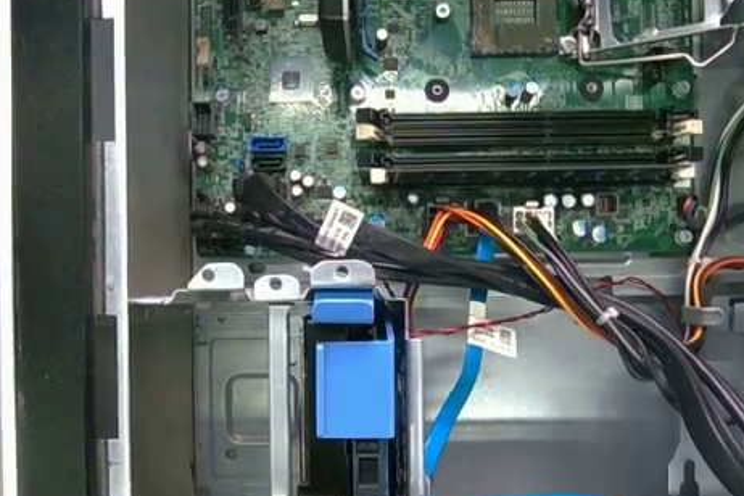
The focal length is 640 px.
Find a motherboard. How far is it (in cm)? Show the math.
Position in the image: (395, 63)
Opposite edges: (195, 78), (694, 78)
Size in the image = 694 - 195 = 499 px
Real size ≈ 24.4 cm
Depth = focal length * real size / size in the image = 640 * 24.4 / 499 = 31.3 cm
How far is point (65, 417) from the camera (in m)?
0.158
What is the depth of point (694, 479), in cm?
26.9
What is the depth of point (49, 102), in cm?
15.8
